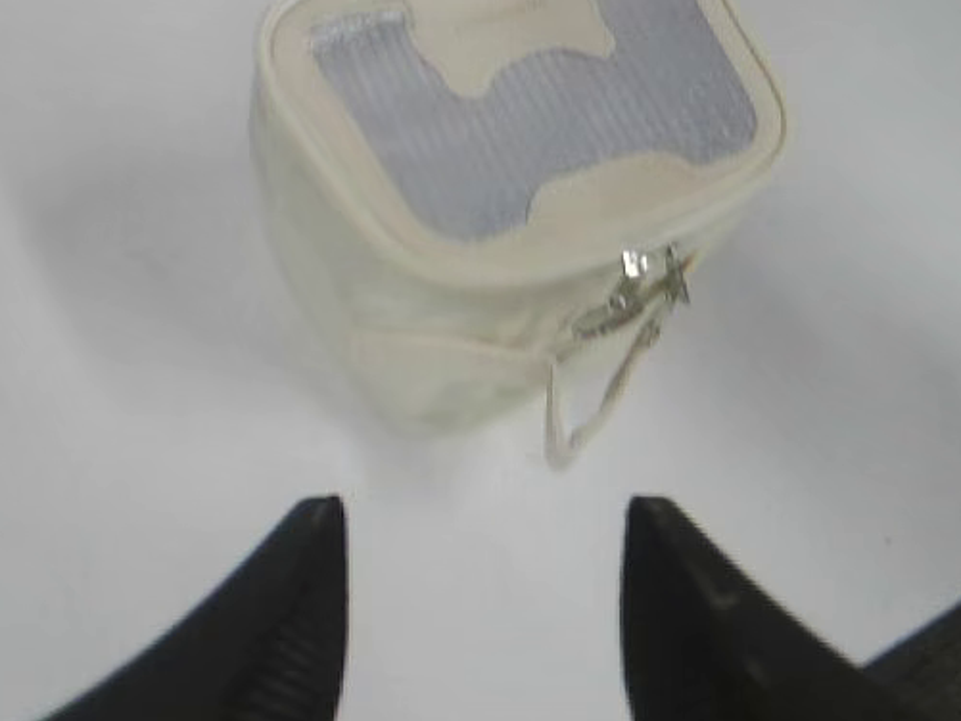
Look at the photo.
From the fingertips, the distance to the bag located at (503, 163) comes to 232mm.
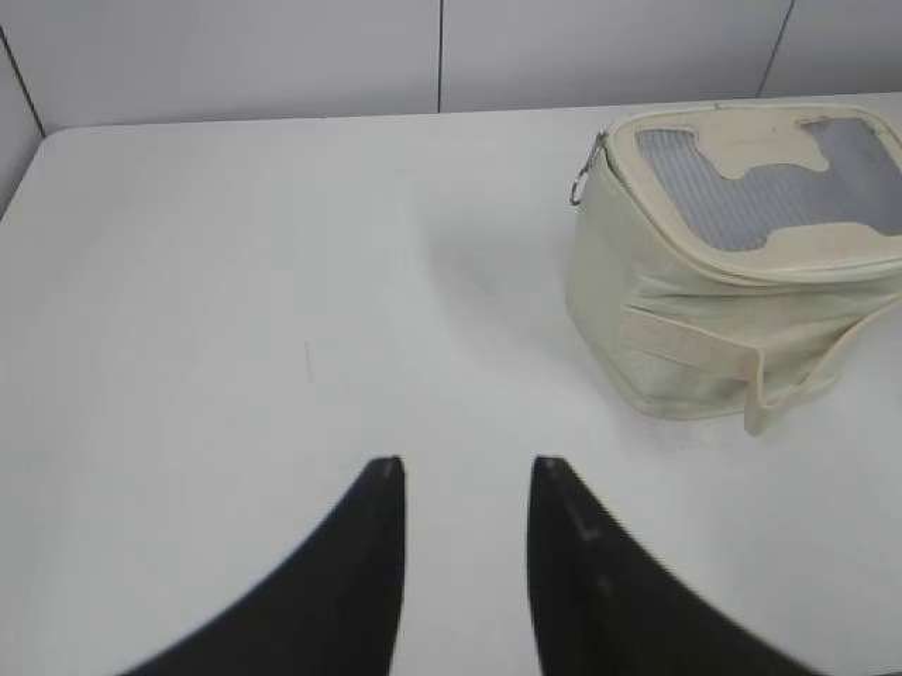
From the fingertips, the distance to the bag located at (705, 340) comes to 304mm.
